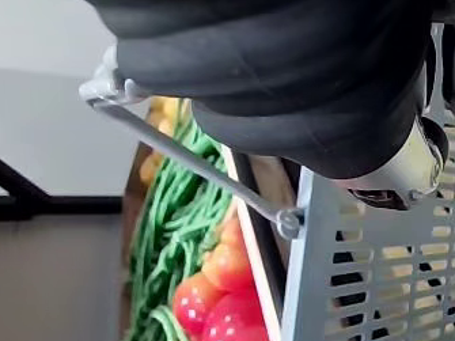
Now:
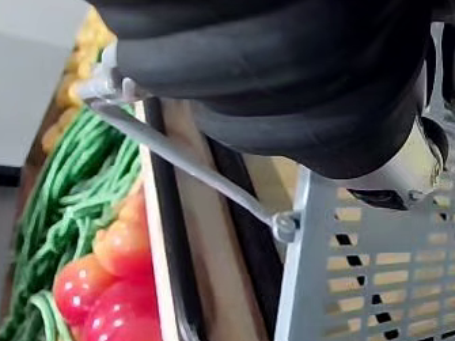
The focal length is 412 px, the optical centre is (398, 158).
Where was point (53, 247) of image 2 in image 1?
[165, 268]
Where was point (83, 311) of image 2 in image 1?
[199, 323]
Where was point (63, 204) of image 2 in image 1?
[167, 229]
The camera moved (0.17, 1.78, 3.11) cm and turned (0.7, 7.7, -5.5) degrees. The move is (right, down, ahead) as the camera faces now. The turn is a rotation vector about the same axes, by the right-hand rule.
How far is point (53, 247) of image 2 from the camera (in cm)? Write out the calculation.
Match in image 1: (165, 268)
Lens distortion: small
With the camera's turn undone = (165, 268) rotated by (-0.7, -7.7, 5.5) degrees = (73, 256)
Shift in x = 73 - 53 = 20 px
Pixels from centre = 73 - 398 = -325 px
Depth = (focal length * move right - pixels from centre * move ahead) / shift = (412 * 0.17 - (-325) * 3.11) / 20 = (70.04 - (-1010.75)) / 20 = 1080.79 / 20 = 54.0 cm
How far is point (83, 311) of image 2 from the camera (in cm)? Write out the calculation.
Match in image 1: (199, 323)
Lens distortion: small
With the camera's turn undone = (199, 323) rotated by (-0.7, -7.7, 5.5) degrees = (107, 318)
Shift in x = 107 - 83 = 24 px
Pixels from centre = 107 - 398 = -291 px
Depth = (focal length * move right - pixels from centre * move ahead) / shift = (412 * 0.17 - (-291) * 3.11) / 24 = (70.04 - (-905.01)) / 24 = 975.05 / 24 = 40.6 cm
